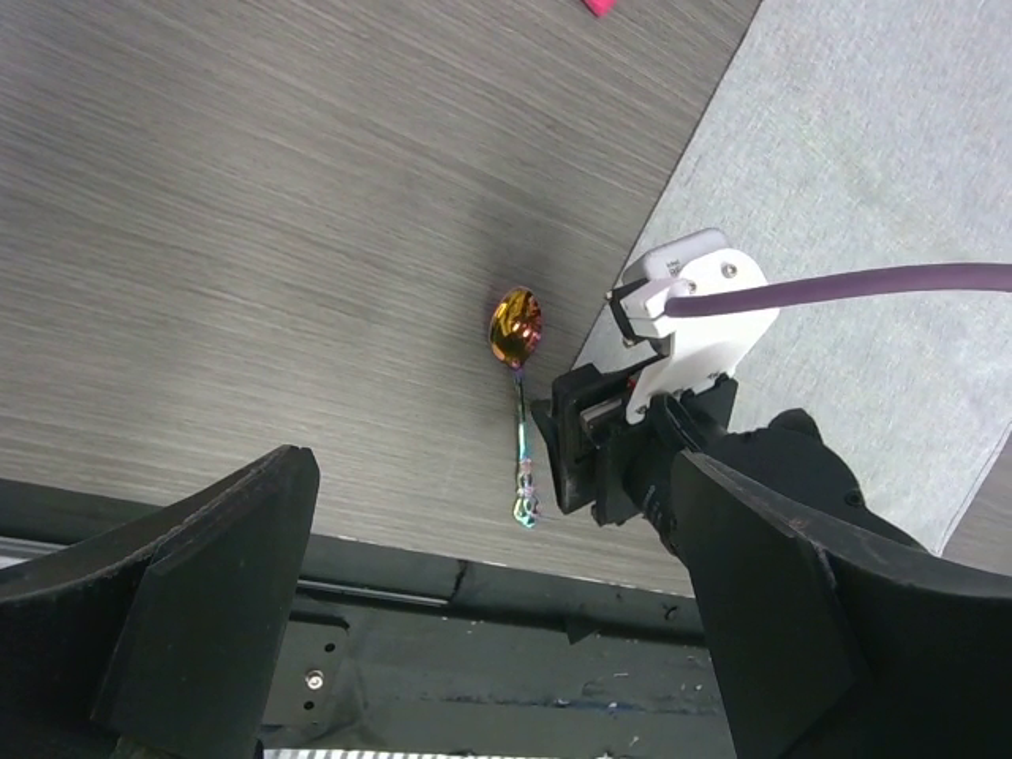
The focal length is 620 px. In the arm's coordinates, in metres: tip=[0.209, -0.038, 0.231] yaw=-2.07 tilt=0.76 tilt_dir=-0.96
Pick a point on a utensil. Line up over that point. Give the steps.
Utensil: pixel (514, 331)
Spot straight below the gripper: (345, 338)
Error right in the image ≈ 0.093 m
Error up in the image ≈ 0.003 m
Image right, in the arm's axes = (cos(yaw), sin(yaw)) = (cos(-2.07), sin(-2.07)) = (-0.479, -0.878)
Image up, in the arm's axes = (-sin(yaw), cos(yaw)) = (0.878, -0.479)
Move = error right · image right + error up · image up = 0.093 · (-0.479, -0.878) + 0.003 · (0.878, -0.479) = (-0.042, -0.083) m
Target = tip + move = (0.209, -0.038) + (-0.042, -0.083) = (0.167, -0.121) m
Length of the move = √((-0.042)² + (-0.083)²) = 0.093 m
Lined up already (within 0.02 m)? 0.093 ≥ 0.02, so no
